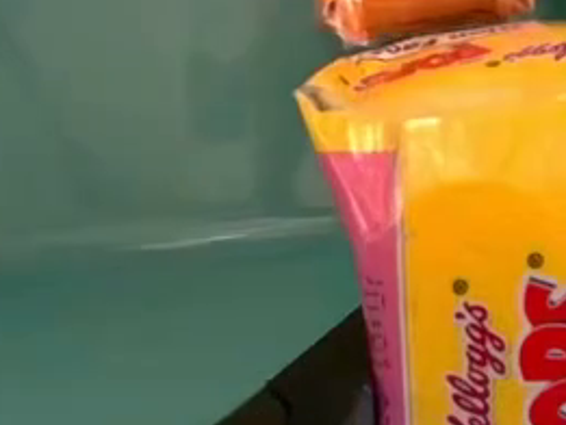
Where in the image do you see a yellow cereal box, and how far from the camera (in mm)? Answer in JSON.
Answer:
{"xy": [497, 293], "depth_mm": 73}

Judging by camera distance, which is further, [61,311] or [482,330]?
[61,311]

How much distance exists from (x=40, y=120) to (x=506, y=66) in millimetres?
208

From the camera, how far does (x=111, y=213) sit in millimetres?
259

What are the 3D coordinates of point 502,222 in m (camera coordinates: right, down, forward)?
(0.023, 0.001, 0.071)

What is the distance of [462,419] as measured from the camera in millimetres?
79

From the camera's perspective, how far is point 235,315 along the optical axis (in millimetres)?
253

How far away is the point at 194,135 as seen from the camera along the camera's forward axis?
0.251m

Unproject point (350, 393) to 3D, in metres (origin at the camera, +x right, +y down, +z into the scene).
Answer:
(0.007, 0.019, 0.073)

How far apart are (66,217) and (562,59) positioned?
21.5 cm

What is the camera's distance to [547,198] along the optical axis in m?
0.069

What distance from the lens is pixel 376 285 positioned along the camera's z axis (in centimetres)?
7.7

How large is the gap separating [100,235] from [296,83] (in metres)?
0.086

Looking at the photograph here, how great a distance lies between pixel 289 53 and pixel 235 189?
0.051 m

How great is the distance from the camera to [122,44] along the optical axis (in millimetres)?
245

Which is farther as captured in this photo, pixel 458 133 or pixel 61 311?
pixel 61 311

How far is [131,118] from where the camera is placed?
25.0cm
